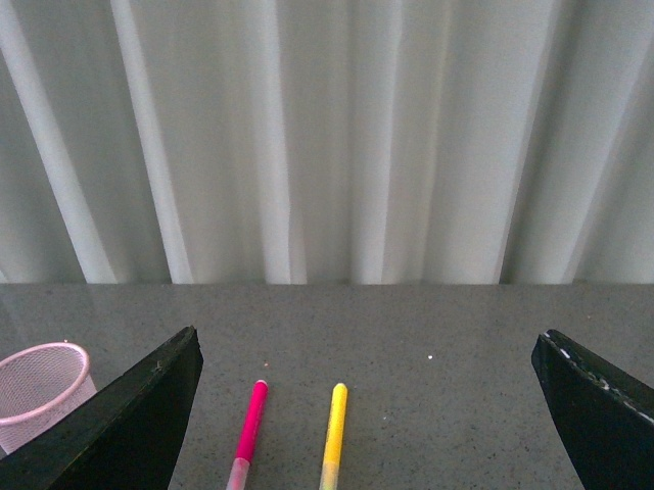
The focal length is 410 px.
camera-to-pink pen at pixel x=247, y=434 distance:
39.6 cm
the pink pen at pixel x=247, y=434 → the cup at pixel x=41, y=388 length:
19.5 cm
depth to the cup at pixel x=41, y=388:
37.2 cm
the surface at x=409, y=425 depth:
41.4 cm
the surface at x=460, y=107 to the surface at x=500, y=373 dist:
34.0 cm
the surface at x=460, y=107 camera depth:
53.7 cm
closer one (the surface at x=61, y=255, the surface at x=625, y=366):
the surface at x=625, y=366
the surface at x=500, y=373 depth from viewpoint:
47.4 cm
